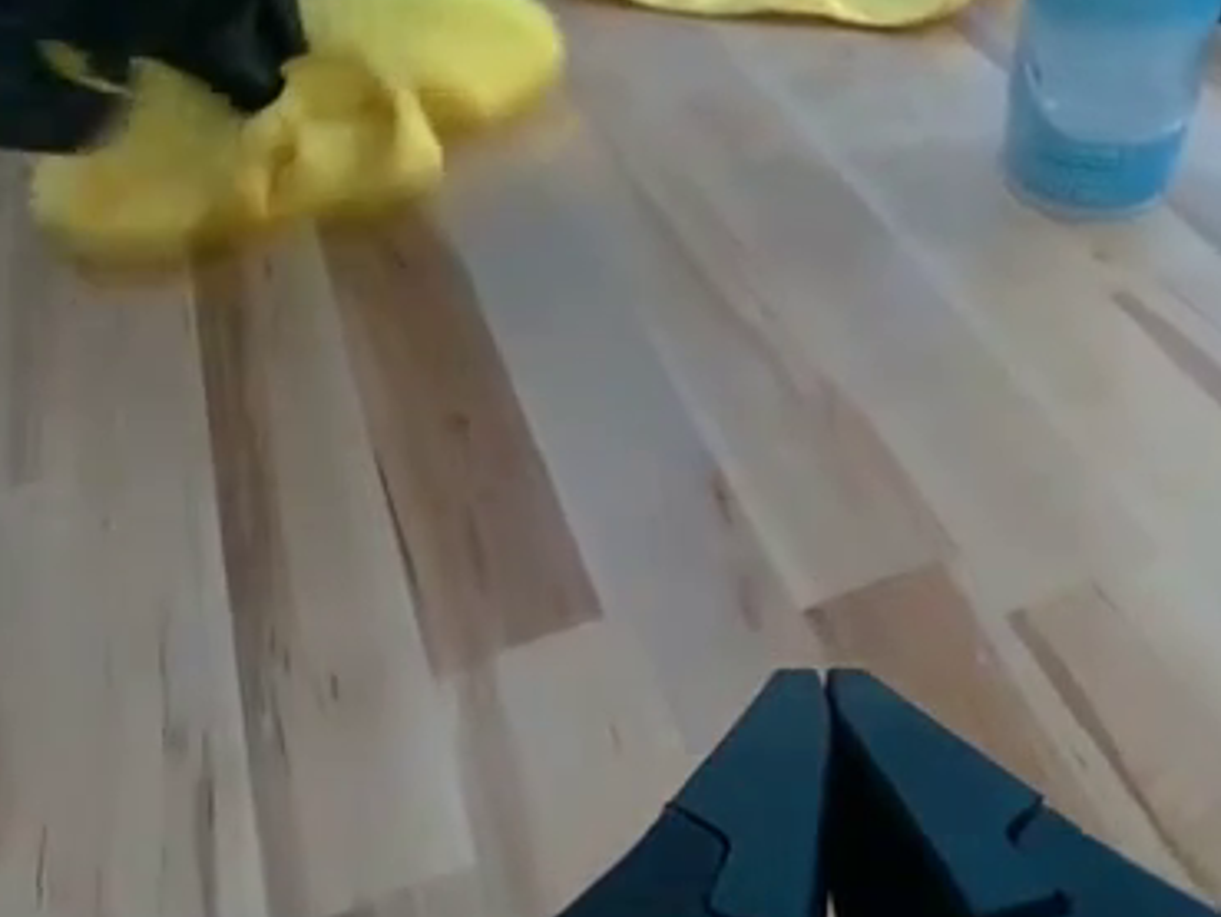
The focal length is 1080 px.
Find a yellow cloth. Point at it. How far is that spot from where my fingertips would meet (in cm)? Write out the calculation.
Where the fingertips would meet: at (837, 716), depth: about 10.9 cm
Yellow cloth: at (435, 48), depth: about 40.1 cm
Forward = object depth - fingertip depth = 40.1 - 10.9 = 29.2 cm
Right of the fingertips: about -12.2 cm
Down from the fingertips: about -20.0 cm
Straight-line distance = sqrt(forward^2 + right^2 + down^2) = sqrt(29.2^2 + (-12.2)^2 + (-20.0)^2) = 37.4 cm
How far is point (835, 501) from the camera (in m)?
0.286
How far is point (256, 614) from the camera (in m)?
0.274
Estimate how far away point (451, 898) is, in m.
0.223
